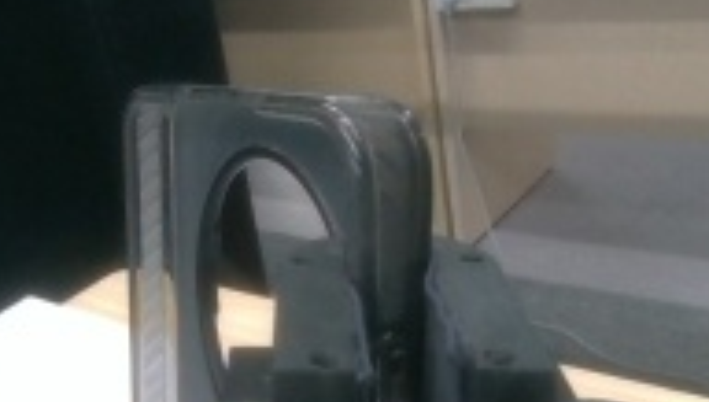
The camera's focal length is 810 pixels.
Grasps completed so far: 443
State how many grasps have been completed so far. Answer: 443 grasps
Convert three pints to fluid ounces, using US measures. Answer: Three US pints is 48 US fluid ounces.
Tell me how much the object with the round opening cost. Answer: Can't tell from the photo
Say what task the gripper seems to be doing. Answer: Gripping a case-like object
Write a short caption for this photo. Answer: Dark gripper jaws around a smoky, see-through case
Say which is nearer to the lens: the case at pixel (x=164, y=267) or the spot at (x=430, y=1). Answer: case at pixel (x=164, y=267)
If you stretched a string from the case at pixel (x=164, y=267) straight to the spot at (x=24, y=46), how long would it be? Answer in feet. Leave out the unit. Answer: 4.9
